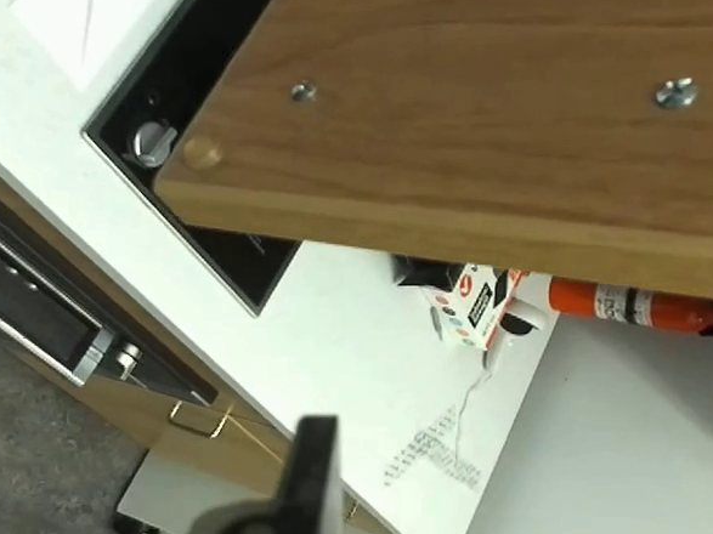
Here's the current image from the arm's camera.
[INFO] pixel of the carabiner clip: Not in frame.
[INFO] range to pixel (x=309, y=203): 0.219 m.
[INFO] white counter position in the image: (x=347, y=381)
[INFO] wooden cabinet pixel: (x=652, y=137)
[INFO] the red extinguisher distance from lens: 1.375 m.
